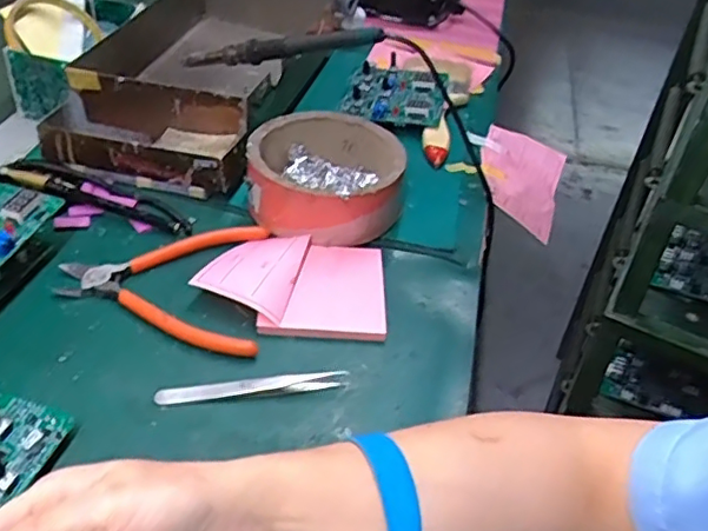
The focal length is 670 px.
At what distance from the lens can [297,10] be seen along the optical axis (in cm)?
73.4

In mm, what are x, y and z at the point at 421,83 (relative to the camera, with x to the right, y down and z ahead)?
(67, -184, 665)

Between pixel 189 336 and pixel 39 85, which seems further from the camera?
pixel 39 85

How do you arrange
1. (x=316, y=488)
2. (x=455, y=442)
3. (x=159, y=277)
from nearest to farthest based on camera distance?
(x=316, y=488)
(x=455, y=442)
(x=159, y=277)

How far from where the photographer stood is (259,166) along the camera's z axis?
493 millimetres

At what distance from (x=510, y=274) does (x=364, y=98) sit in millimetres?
1144

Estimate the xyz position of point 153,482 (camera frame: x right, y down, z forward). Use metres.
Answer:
(-0.080, 0.087, 0.271)

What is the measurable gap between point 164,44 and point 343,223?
1.135 ft

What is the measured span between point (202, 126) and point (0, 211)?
0.559ft

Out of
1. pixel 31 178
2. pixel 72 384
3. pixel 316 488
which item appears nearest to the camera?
pixel 316 488

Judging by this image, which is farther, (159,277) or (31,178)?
(31,178)

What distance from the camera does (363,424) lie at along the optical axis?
0.408 metres

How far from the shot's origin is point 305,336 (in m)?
0.445

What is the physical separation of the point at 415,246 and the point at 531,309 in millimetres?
1223

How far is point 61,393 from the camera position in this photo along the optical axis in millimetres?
398

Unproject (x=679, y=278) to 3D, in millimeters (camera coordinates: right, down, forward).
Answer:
(297, 12, 608)

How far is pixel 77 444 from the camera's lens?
380 millimetres

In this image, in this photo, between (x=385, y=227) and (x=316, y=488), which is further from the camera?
(x=385, y=227)

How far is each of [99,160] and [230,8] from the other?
300 millimetres

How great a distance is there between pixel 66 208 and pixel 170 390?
19.3 centimetres

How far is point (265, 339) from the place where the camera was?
0.439 metres

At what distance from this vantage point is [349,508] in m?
0.306

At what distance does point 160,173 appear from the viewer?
53.3 centimetres
